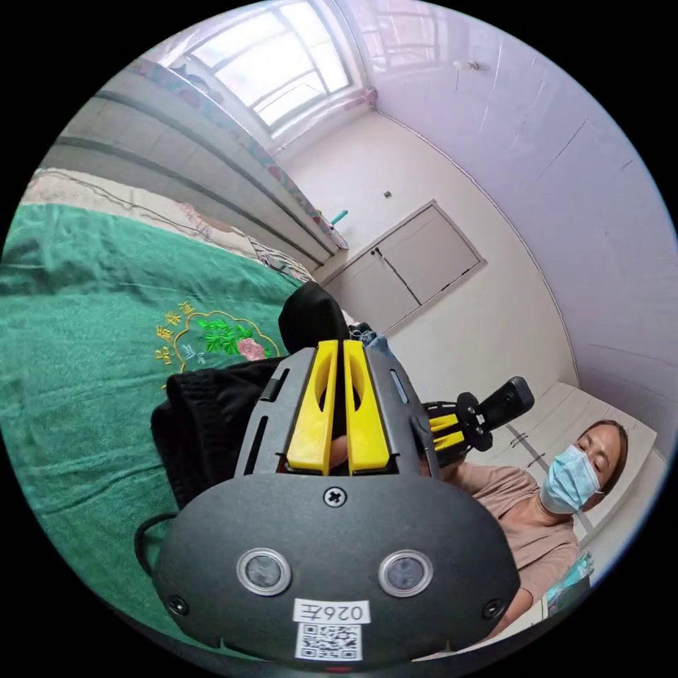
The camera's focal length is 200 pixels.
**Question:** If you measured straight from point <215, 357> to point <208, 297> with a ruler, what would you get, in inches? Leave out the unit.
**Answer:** 6.0

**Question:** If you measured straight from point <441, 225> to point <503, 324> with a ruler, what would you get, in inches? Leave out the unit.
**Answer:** 66.2

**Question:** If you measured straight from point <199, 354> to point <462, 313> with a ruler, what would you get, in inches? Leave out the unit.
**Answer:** 115.8

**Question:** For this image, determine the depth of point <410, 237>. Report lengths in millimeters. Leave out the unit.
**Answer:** 2489

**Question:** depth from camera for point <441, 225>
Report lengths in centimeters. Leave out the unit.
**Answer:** 235.1

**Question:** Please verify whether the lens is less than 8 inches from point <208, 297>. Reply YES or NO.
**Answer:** NO

